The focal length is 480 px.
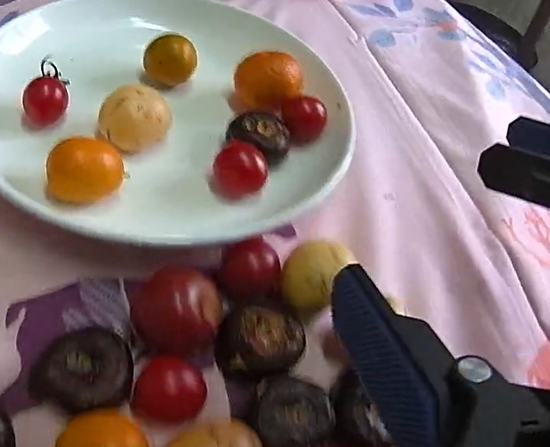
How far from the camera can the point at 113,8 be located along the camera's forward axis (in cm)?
34.3

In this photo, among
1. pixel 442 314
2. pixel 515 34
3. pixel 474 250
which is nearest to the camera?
pixel 442 314

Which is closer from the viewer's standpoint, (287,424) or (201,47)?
(287,424)

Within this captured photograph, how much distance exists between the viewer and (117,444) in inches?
6.21

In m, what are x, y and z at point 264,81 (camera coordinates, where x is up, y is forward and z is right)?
(0.092, 0.303, -0.006)

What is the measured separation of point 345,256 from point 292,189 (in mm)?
62

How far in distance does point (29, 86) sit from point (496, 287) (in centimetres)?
32.2

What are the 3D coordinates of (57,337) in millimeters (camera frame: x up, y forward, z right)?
(-57, 204, -98)

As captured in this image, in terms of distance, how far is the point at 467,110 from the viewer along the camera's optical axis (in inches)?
15.90

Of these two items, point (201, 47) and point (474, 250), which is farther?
point (201, 47)

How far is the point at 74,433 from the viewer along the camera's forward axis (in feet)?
0.513

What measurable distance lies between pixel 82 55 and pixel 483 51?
0.431m

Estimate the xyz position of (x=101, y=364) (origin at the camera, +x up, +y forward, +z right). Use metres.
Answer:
(-0.061, 0.186, -0.069)

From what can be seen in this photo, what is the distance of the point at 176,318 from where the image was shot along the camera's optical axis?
0.196 metres

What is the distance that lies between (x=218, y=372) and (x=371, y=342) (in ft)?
0.443

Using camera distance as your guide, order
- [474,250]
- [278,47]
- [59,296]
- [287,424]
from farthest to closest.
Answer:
[278,47] > [474,250] > [59,296] > [287,424]

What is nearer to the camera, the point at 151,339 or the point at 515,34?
the point at 151,339

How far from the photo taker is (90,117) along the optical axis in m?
0.285

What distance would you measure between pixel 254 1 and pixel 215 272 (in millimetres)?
328

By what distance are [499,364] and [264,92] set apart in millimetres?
227

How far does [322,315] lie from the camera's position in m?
0.252

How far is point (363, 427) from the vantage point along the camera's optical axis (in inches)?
7.88

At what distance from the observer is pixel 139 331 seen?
198 millimetres
